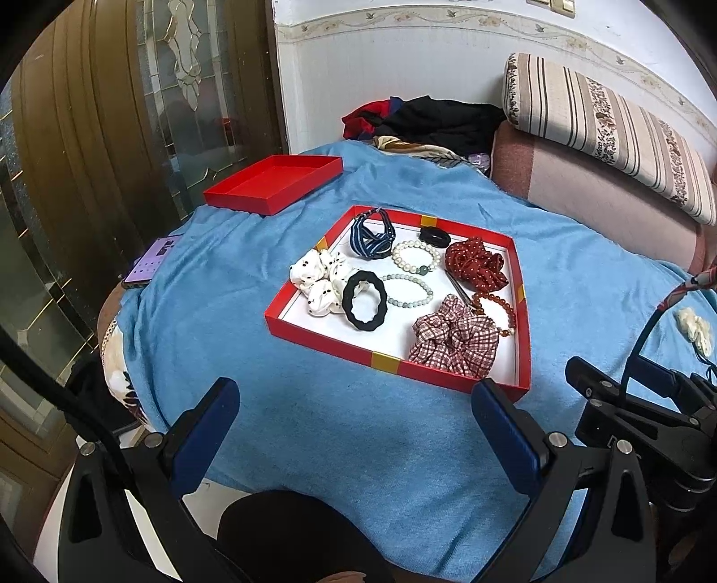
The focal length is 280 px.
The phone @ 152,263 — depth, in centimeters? 37.8 cm
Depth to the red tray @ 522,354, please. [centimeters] 24.2 cm
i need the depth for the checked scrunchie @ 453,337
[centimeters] 24.2 cm
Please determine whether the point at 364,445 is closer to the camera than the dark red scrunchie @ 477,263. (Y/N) Y
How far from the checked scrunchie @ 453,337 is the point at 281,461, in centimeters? 18.7 cm
